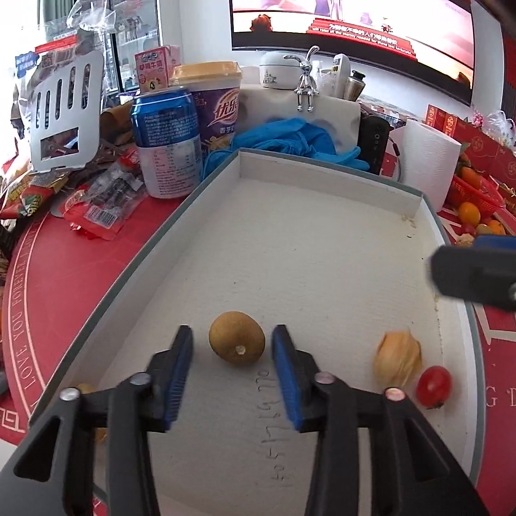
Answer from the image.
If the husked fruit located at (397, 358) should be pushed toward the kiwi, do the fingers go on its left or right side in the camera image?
right
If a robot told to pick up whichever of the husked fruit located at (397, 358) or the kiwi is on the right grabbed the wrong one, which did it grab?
the kiwi
